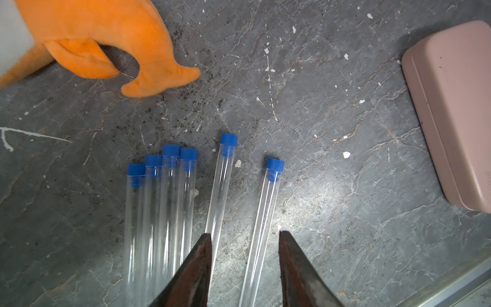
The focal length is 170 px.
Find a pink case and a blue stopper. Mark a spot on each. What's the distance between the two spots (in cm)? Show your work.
Pink case: pixel (447, 63), depth ≈ 15.7 cm
Blue stopper: pixel (275, 164), depth ≈ 17.0 cm
Offset in the image plane ≈ 17.9 cm
Depth offset = 17.0 - 15.7 = 1.3 cm
Total distance = √(offset in the image plane² + depth offset²) = √(17.9² + 1.3²) = 17.9 cm
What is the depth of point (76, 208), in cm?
16.5
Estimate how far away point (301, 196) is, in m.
0.17
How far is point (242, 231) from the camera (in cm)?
17.1
